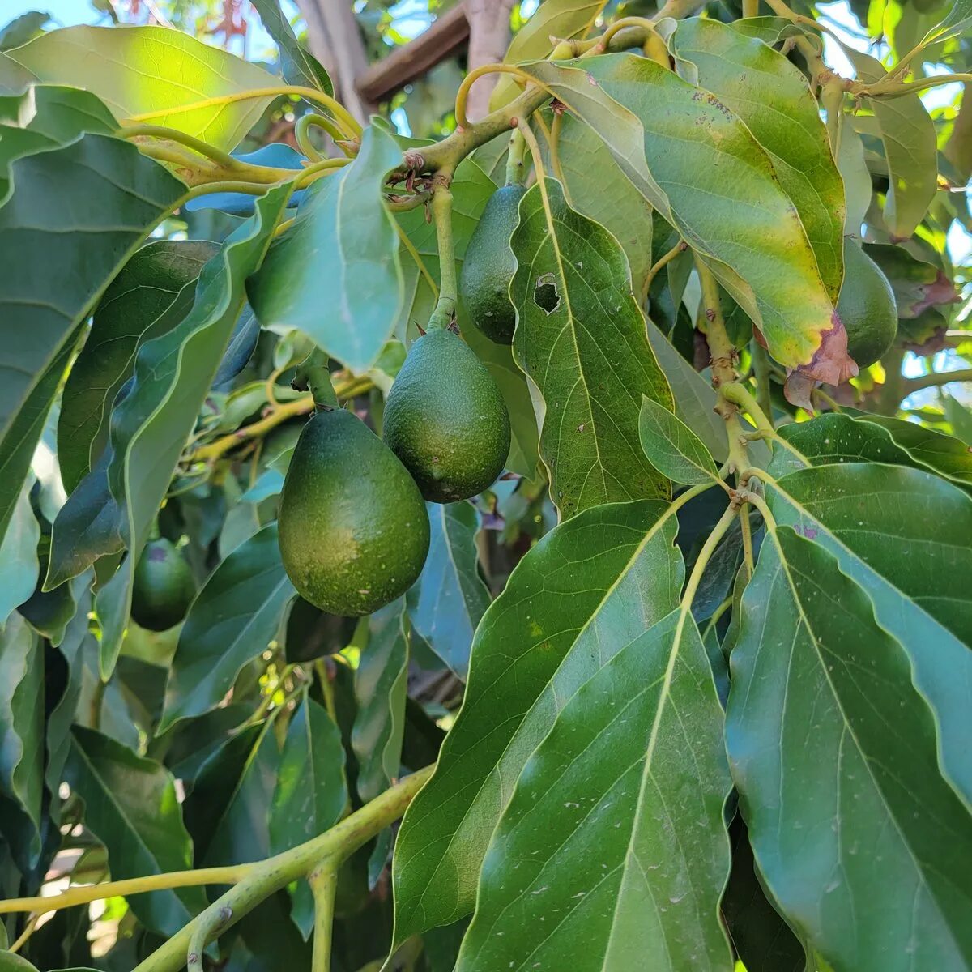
In this image, the depth of the green leaf @ (x=175, y=403) is roughly 0.429 m.
A gripper closing on the green avocado @ (x=350, y=517) needs an opening of about 0.061 m.
Going straight from the green avocado @ (x=350, y=517) to the green leaf @ (x=175, y=403) covers 0.121 m.
The longest measurement of the green avocado @ (x=350, y=517) is around 0.086 m.
Lengthwise, the green leaf @ (x=175, y=403) comes in at around 0.174 m.
Relative to the camera, the green avocado @ (x=350, y=517) sits at a depth of 0.533 m.
